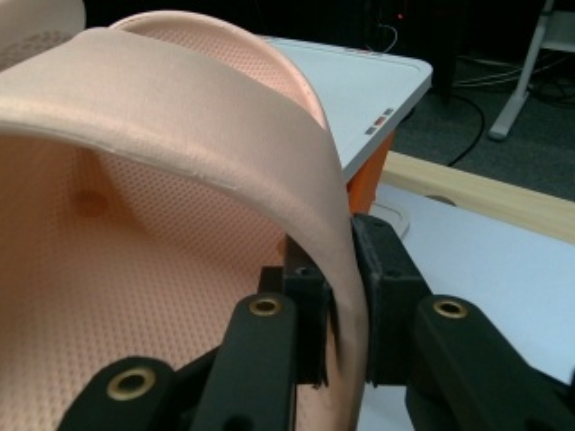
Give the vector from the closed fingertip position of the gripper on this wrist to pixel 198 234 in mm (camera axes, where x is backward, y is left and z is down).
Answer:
(-56, 49, -1)

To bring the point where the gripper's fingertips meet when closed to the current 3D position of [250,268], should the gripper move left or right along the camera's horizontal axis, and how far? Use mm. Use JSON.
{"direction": "left", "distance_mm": 26}

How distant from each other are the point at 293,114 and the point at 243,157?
30 millimetres

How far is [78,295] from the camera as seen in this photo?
142mm

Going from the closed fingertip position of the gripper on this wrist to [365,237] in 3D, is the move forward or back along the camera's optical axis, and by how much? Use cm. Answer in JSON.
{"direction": "back", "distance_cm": 1.8}

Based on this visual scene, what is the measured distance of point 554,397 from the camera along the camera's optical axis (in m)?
0.05

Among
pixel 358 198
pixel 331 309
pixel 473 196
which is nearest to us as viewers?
pixel 331 309

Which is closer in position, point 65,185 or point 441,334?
point 441,334

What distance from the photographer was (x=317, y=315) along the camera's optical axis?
78 millimetres

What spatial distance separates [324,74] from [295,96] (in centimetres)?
16.5

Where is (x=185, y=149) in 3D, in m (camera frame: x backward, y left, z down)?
(-0.067, 0.017, -0.011)

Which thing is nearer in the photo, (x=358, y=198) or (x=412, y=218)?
(x=358, y=198)

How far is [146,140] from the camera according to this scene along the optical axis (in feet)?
0.22

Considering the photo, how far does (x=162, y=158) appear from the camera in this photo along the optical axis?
6.7 cm

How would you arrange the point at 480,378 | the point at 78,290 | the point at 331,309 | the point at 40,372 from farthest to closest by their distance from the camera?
the point at 78,290 > the point at 40,372 > the point at 331,309 > the point at 480,378

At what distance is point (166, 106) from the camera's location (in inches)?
2.86

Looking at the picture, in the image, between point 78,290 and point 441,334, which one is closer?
point 441,334

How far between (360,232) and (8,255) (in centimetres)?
11.5

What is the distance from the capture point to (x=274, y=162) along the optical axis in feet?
0.25

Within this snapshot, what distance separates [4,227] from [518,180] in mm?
1608

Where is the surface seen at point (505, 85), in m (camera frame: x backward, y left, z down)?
(-1.918, -1.094, -0.653)

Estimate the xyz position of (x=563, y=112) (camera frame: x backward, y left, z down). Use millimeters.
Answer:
(-1703, -1233, -462)

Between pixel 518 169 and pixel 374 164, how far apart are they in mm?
1462

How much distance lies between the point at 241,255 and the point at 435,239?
296mm

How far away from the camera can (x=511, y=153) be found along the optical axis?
1.53 metres

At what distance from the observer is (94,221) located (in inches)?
6.57

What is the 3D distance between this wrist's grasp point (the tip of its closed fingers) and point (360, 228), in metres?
0.01
